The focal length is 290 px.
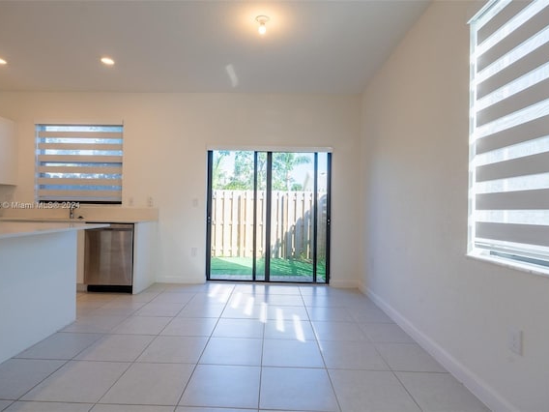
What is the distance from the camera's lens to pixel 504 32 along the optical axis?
1.59 metres

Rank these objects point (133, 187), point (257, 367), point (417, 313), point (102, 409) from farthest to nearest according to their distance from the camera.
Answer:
1. point (133, 187)
2. point (417, 313)
3. point (257, 367)
4. point (102, 409)

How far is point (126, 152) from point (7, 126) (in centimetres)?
160

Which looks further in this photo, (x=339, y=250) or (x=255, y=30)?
(x=339, y=250)

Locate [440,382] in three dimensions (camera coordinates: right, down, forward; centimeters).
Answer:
(100, 107, 180)

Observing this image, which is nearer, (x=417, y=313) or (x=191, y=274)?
(x=417, y=313)

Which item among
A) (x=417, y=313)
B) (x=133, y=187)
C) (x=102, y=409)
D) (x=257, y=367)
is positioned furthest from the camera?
(x=133, y=187)

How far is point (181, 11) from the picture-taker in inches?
94.2

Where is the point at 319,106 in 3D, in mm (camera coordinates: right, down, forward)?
(634, -1411, 4190)

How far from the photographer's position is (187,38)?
2778 millimetres

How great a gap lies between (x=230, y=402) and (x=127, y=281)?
2.59 m

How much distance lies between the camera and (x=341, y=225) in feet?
13.7

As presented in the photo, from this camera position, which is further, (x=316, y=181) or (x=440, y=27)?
(x=316, y=181)

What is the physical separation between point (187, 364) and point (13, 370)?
1.06 m

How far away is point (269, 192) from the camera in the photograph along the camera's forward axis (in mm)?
4289

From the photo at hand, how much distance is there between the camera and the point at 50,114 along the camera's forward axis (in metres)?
4.07

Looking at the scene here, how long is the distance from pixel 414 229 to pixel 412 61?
1.47m

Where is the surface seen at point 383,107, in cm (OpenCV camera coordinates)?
(121, -109, 330)

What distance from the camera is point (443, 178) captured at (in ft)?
6.85

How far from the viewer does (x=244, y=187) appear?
4297 mm

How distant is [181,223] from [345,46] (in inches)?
117

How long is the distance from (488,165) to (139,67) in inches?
139

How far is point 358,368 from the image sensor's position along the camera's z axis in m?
1.91
